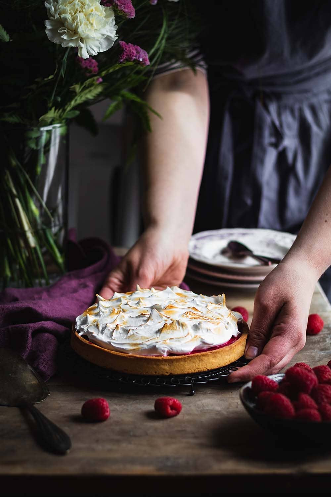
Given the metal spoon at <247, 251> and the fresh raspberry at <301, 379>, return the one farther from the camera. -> Of the two, the metal spoon at <247, 251> and the fresh raspberry at <301, 379>, the farther is the metal spoon.
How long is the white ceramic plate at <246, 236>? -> Physically, the white ceramic plate at <246, 236> is about 15.7 centimetres in length.
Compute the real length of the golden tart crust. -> The real-world length of the golden tart crust comes to approximately 16.8 centimetres.
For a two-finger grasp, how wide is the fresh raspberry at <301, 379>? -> Side to side, the width of the fresh raspberry at <301, 379> is about 2.0 centimetres.
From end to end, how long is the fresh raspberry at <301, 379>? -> The physical length of the fresh raspberry at <301, 379> comes to roughly 3.0 centimetres.
